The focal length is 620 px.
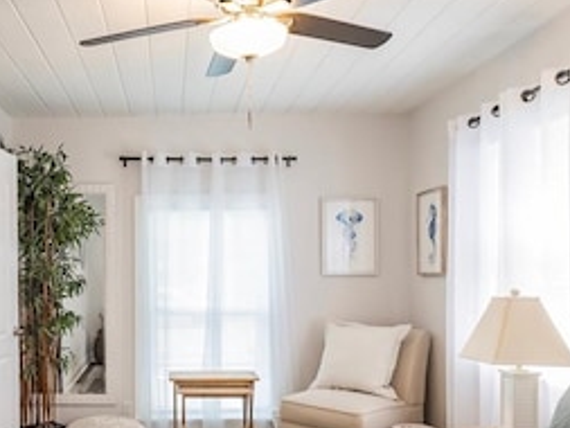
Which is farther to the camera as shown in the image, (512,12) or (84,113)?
(84,113)

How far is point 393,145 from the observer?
5.05 metres

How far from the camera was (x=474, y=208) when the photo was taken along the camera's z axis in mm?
3989

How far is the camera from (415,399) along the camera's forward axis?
415cm

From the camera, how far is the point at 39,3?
8.61ft

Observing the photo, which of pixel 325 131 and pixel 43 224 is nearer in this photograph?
pixel 43 224

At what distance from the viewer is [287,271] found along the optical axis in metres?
4.78

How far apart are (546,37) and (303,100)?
158 centimetres

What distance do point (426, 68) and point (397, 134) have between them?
43.9 inches

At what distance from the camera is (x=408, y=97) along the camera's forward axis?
4.62 meters

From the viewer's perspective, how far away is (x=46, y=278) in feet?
13.5

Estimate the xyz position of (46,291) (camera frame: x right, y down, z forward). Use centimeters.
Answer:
(-168, 54, 412)

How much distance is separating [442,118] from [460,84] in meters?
0.30

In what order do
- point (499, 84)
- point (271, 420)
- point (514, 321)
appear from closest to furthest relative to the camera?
point (514, 321), point (499, 84), point (271, 420)

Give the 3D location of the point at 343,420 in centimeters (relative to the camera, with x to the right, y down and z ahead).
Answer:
(32, 123, 371)

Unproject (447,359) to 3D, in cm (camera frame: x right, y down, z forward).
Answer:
(97, 93, 411)

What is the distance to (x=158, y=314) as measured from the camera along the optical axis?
4493 mm

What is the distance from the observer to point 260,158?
4.79 metres

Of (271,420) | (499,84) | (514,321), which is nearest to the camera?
(514,321)

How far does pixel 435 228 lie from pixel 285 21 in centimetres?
248

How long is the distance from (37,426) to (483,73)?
3.62 metres

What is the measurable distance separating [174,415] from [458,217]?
7.32 ft

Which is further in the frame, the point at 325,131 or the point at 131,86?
the point at 325,131
